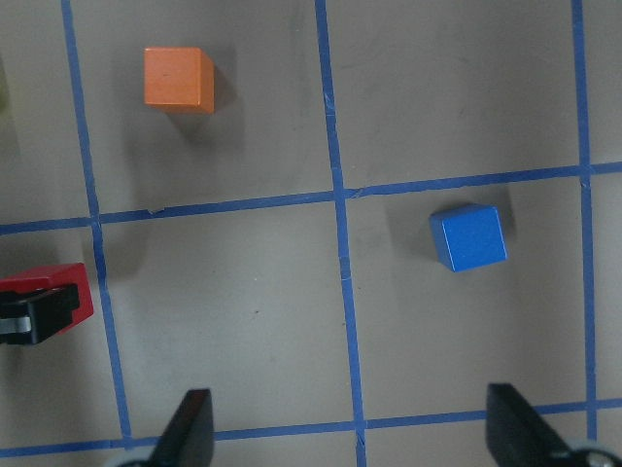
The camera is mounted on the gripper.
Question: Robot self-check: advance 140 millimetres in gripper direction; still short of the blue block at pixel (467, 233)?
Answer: yes

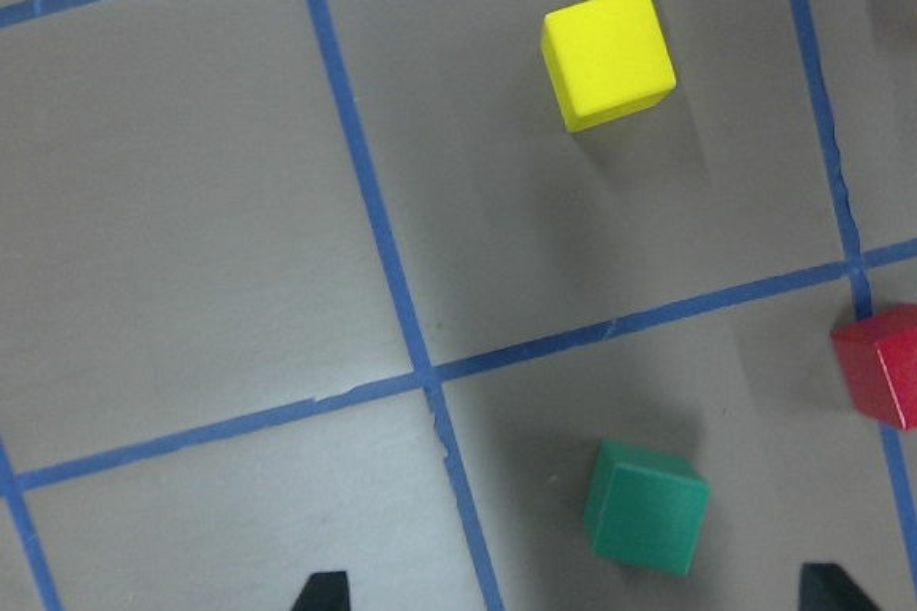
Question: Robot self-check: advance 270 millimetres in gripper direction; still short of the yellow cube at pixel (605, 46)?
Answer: no

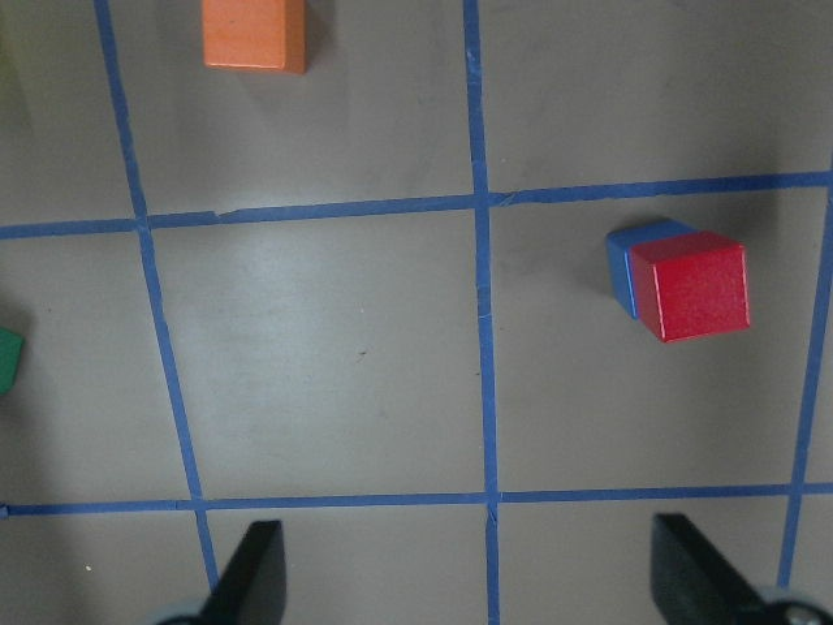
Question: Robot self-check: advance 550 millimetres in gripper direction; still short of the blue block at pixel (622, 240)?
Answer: no

